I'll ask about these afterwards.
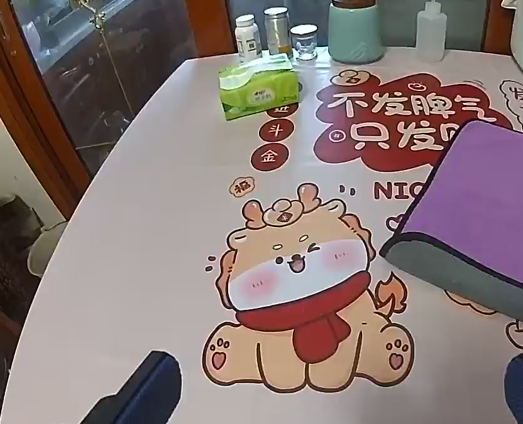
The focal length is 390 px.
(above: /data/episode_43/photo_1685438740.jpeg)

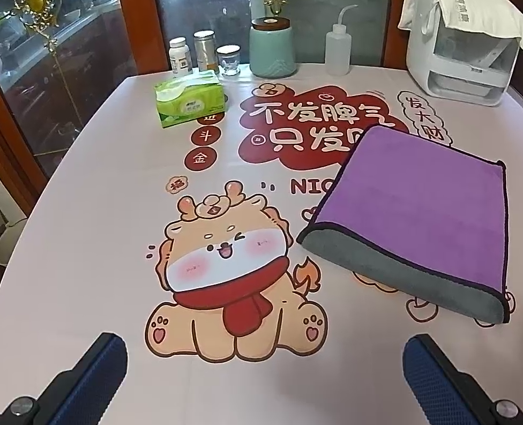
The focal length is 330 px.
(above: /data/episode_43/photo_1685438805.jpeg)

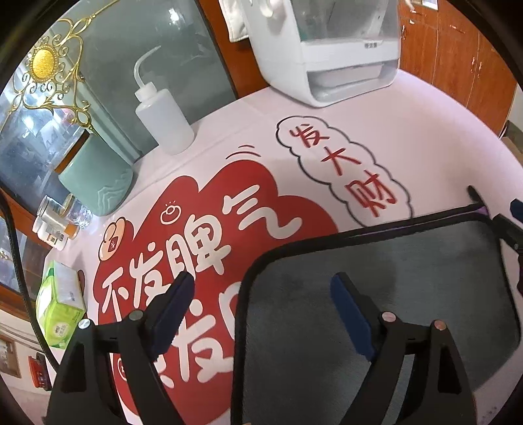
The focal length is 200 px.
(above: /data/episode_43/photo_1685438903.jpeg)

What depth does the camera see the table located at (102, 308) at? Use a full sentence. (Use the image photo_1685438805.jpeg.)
The photo places the table located at (102, 308) at a depth of 0.373 metres.
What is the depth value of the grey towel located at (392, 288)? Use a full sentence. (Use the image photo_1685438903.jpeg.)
The grey towel located at (392, 288) is at a depth of 0.131 metres.
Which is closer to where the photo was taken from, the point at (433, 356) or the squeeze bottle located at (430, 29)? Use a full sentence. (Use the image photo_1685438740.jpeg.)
Measured from the camera, the closer of the point at (433, 356) and the squeeze bottle located at (430, 29) is the point at (433, 356).
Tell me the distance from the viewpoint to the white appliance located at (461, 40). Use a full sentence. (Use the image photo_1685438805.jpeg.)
The photo places the white appliance located at (461, 40) at a depth of 0.577 metres.
